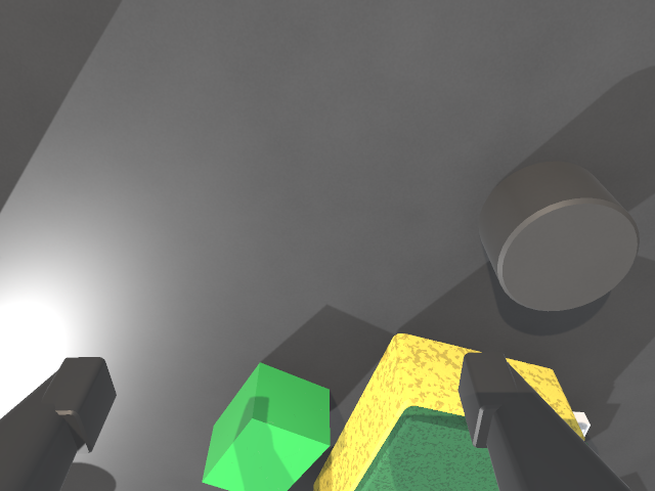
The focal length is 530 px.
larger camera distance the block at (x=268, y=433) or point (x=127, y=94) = the block at (x=268, y=433)
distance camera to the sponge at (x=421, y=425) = 17 centimeters
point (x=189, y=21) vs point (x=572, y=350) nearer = point (x=189, y=21)
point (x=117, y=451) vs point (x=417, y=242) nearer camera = point (x=417, y=242)
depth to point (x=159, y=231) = 18 centimeters
